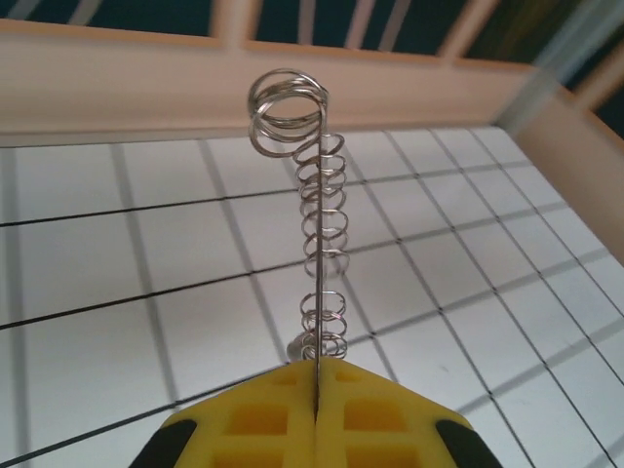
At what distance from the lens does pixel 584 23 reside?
0.646m

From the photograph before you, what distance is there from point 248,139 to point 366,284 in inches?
9.70

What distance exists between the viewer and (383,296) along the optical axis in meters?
0.435

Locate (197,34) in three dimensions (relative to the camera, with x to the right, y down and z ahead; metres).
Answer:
(-0.123, -0.220, 0.417)

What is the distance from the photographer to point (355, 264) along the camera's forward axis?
449 mm

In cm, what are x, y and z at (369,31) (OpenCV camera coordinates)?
(7.8, -26.9, 50.5)

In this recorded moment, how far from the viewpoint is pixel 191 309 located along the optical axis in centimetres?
35.8

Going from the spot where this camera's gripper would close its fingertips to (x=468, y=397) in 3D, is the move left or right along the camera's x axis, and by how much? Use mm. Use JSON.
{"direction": "right", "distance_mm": 162}

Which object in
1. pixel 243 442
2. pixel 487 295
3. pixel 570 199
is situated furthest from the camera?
pixel 570 199

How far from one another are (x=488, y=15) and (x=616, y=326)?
0.481 metres

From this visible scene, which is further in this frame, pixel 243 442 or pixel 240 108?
pixel 240 108

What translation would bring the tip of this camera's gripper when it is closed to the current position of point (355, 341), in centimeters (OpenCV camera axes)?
(4.5, 7.3, 29.8)

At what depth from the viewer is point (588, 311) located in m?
0.529

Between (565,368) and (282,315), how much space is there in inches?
13.81

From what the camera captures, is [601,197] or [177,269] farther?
[601,197]

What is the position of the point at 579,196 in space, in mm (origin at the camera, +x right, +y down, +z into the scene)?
(501, -74, 709)

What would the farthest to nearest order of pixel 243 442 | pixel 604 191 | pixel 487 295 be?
pixel 604 191, pixel 487 295, pixel 243 442

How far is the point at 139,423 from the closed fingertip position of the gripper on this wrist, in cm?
26.3

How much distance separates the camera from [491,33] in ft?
1.965

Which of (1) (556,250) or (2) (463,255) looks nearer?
(2) (463,255)

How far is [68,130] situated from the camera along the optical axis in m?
0.435

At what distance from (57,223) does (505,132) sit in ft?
2.537

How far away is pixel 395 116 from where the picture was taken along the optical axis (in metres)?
0.654

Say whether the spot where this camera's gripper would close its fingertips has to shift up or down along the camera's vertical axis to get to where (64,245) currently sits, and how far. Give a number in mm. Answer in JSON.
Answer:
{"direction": "up", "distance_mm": 26}

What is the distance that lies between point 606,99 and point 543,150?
0.128 metres

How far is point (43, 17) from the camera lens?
349mm

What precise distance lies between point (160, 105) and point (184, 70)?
0.180 ft
